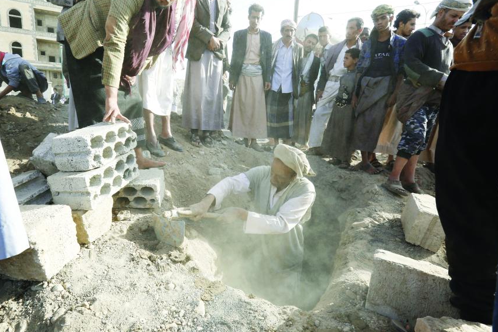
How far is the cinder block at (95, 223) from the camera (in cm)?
189.6
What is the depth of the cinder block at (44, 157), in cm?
212.7
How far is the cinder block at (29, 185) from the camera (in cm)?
196.5
